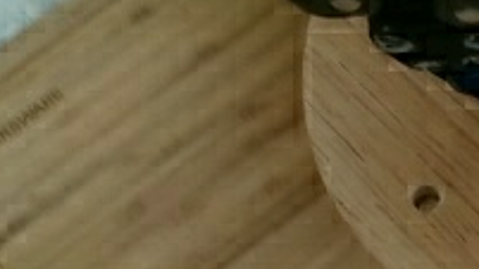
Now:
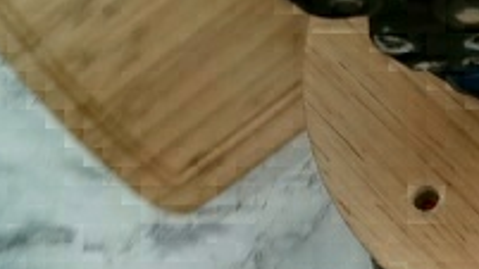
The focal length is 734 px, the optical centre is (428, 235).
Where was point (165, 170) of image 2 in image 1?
out of view
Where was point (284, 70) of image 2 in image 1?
out of view
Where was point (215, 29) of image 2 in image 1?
out of view
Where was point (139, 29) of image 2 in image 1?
out of view
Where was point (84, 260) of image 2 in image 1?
out of view
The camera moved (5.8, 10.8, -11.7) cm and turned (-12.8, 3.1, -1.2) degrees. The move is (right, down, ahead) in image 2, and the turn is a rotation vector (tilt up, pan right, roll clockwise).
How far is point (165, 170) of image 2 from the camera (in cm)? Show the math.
In image 1: out of view, so can't triangulate
Depth ≈ 45.6 cm
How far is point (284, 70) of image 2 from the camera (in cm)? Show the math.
In image 1: out of view, so can't triangulate
Depth ≈ 45.5 cm
